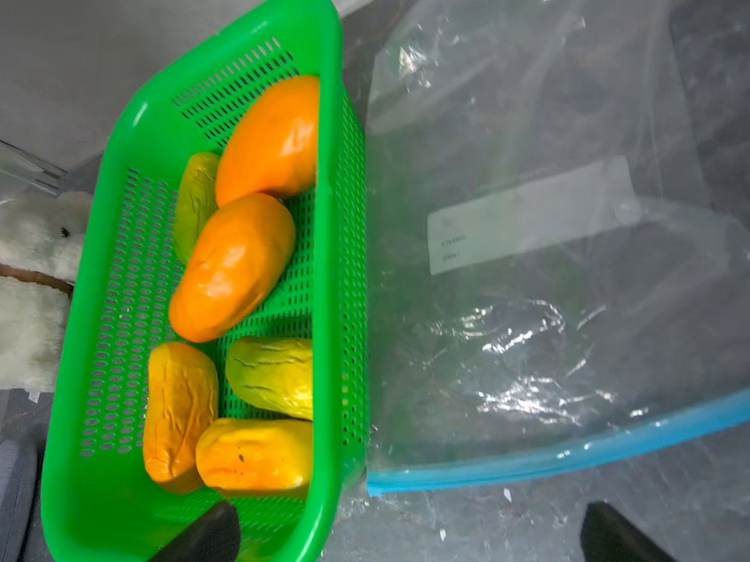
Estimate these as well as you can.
Lateral offset direction of the green basket at <335, 163> relative to the TCP: left or right?
left
Gripper vs the green basket at <335, 163> in the camera picture: move up or move down to point straight at it?
up
Need depth of the green basket at <335, 163> from the camera. Report lengths in mm. Roughly is fine. Number only.
204
